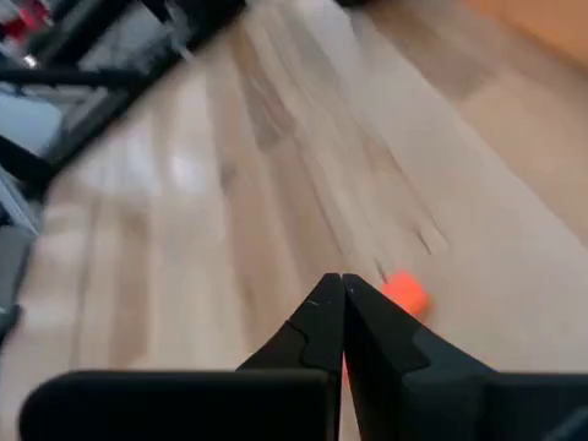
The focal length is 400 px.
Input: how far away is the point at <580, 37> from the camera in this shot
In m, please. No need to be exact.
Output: The depth is 0.19 meters.
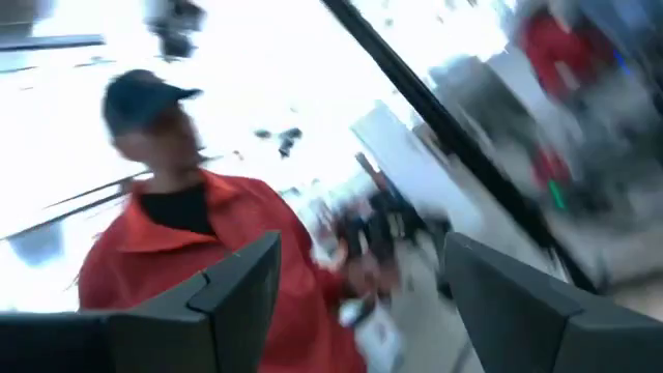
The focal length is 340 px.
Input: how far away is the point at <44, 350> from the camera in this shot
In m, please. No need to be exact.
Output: The depth is 0.04 meters.
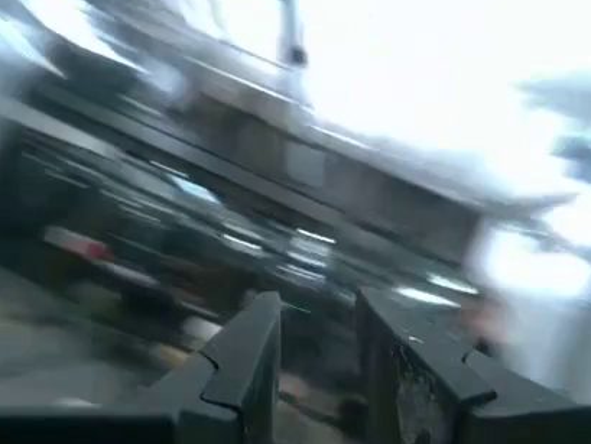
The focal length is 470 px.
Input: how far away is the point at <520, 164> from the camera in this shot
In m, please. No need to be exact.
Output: The depth is 3.68 meters.
